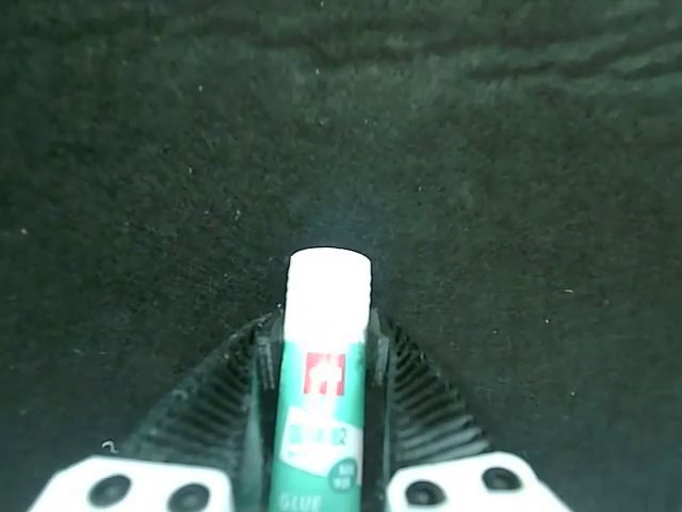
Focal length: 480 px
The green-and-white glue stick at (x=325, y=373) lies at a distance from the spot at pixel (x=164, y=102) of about 8.8 cm.
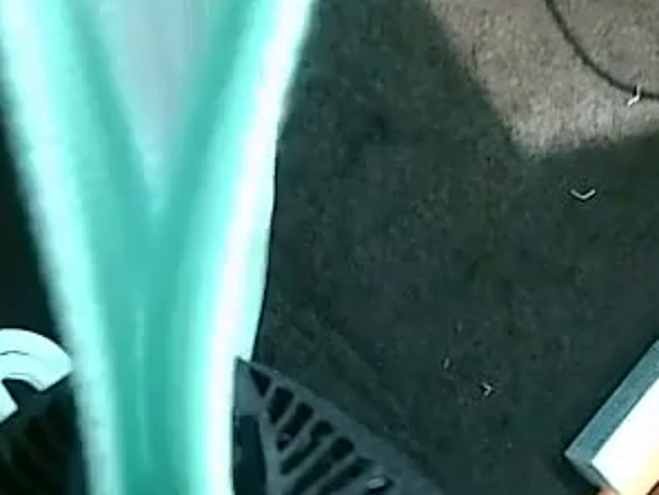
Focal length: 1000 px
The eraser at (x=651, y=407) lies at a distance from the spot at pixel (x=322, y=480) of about 28.3 cm.
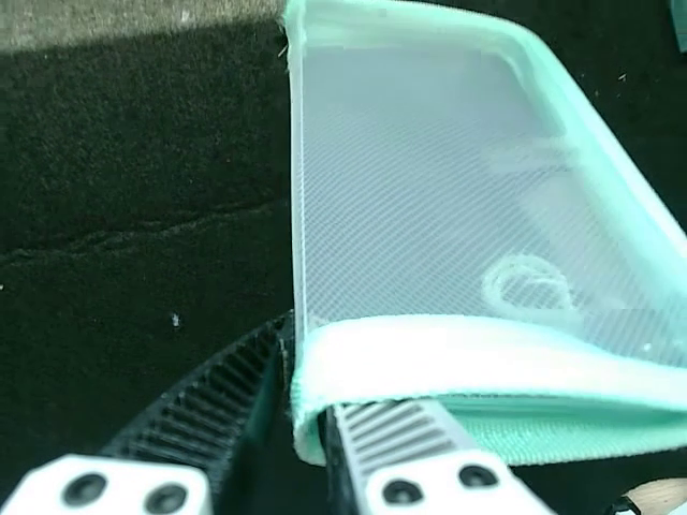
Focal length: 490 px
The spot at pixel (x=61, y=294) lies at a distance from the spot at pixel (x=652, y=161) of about 32.3 cm.
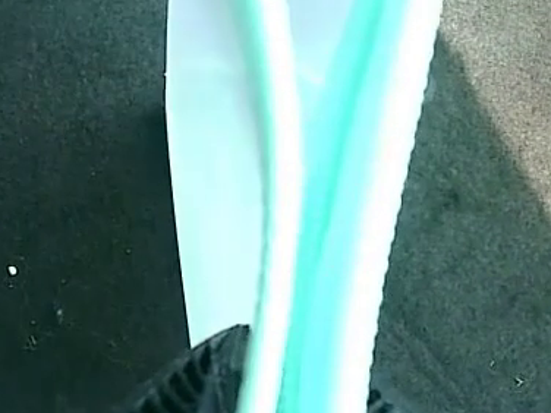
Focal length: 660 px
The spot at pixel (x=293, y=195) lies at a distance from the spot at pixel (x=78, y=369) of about 17.4 cm.
